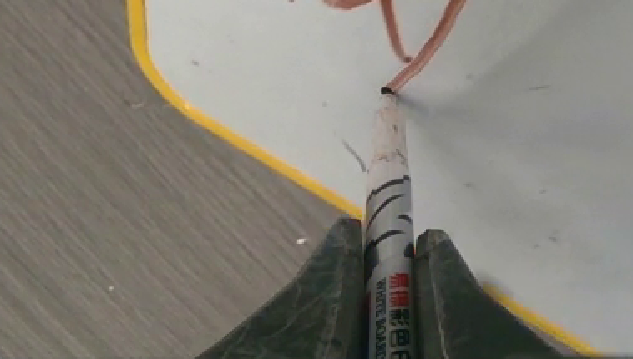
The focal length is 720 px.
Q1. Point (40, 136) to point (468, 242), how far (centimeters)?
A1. about 16.5 cm

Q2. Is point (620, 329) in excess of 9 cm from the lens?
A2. yes

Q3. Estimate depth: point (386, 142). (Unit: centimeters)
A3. about 16.6 cm

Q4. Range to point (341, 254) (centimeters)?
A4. about 12.3 cm

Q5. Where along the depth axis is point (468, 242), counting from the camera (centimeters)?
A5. about 22.9 cm

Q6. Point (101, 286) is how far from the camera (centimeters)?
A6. about 29.4 cm

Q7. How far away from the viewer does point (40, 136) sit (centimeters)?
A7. about 28.5 cm

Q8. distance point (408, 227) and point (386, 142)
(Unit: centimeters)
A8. about 3.0 cm

